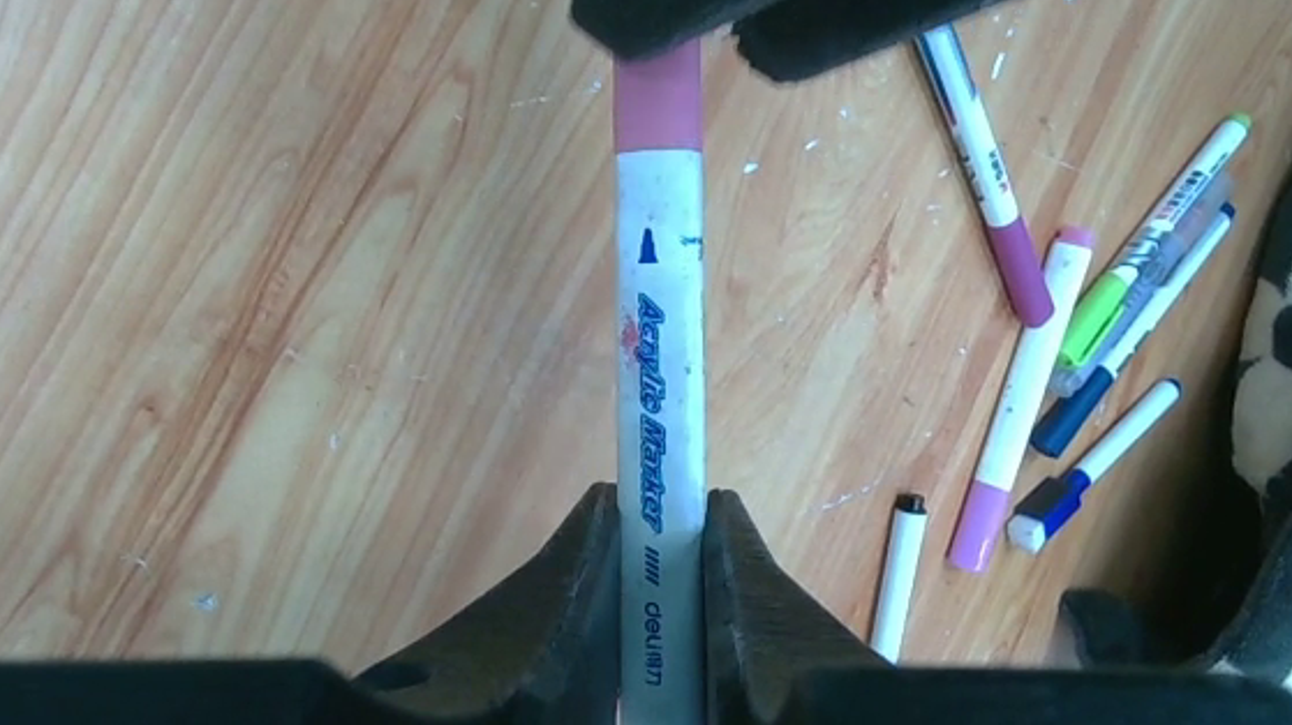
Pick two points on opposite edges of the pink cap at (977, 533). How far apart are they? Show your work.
Real span ≈ 2.9 cm
Endpoints: (966, 568), (993, 487)
Apparent span = √((993 - 966)² + (568 - 487)²) = 85 px
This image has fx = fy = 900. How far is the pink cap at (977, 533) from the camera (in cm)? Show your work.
Distance from the camera = focal length · real span / apparent span = 900 · 2.9 / 85 = 30.7 cm
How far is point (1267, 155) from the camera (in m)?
0.391
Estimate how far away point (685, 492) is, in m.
0.127
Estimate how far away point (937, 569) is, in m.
0.313
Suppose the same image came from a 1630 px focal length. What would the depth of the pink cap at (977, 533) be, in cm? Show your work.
Distance from the camera = focal length · real span / apparent span = 1630 · 2.9 / 85 = 55.6 cm
